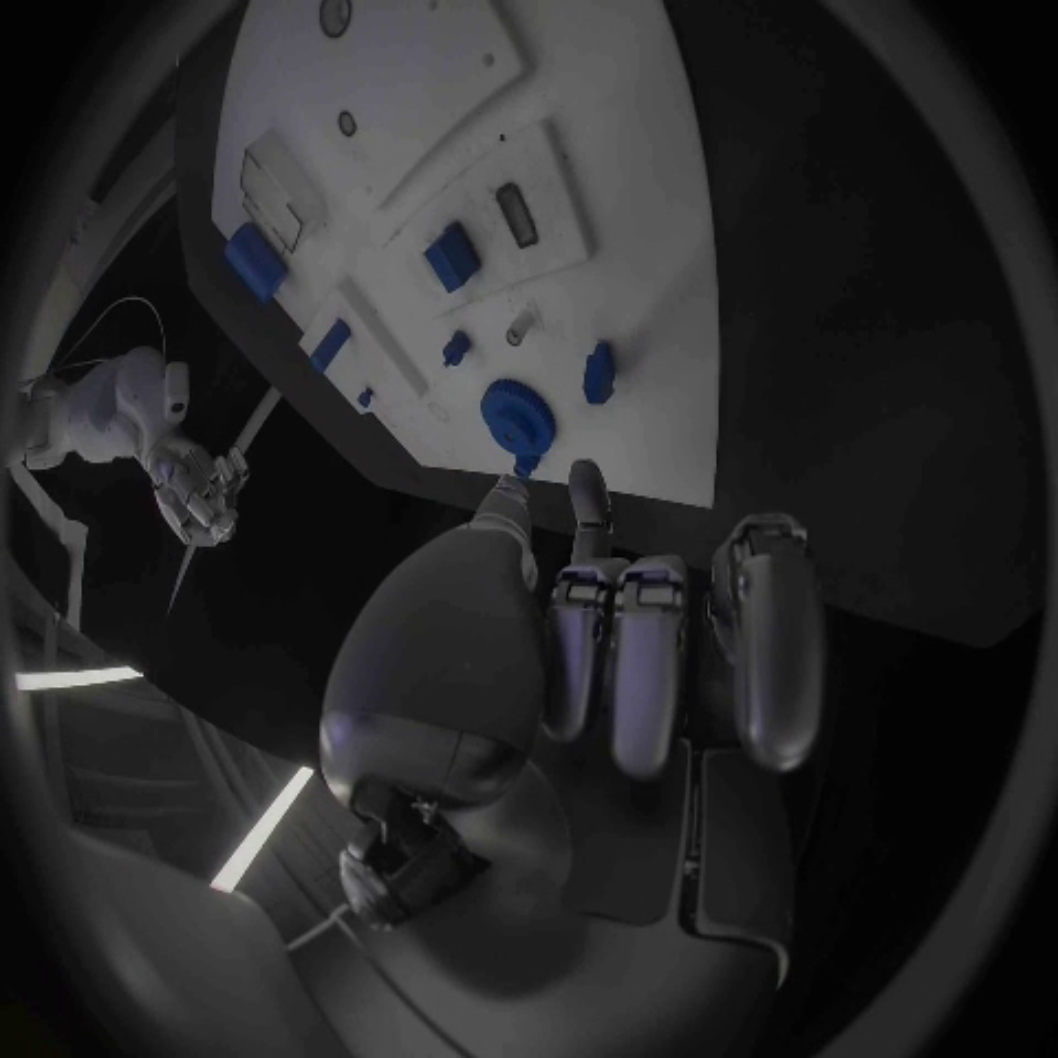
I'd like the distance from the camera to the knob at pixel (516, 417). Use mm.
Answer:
207 mm
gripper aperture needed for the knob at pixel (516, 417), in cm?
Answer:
4.6 cm
